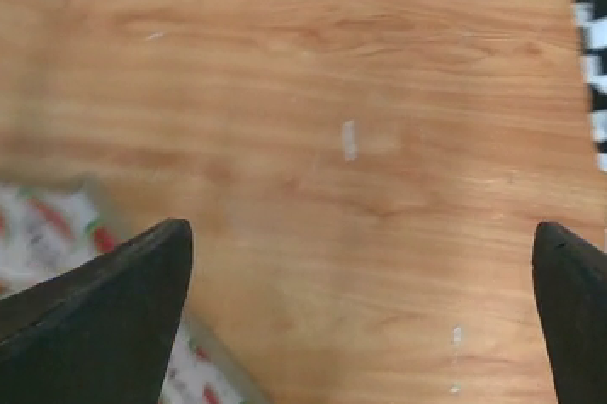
How far do I shift left or right to line up with the bag at (11, 243) (m)? No need to be exact. Tell me briefly.
Answer:
For the bag at (11, 243): 0.18 meters to the left.
How far to go forward till I'm level with the bag at (11, 243) (m)? No need to be exact. Answer in a sentence.
Answer:
That'd be 0.09 meters.
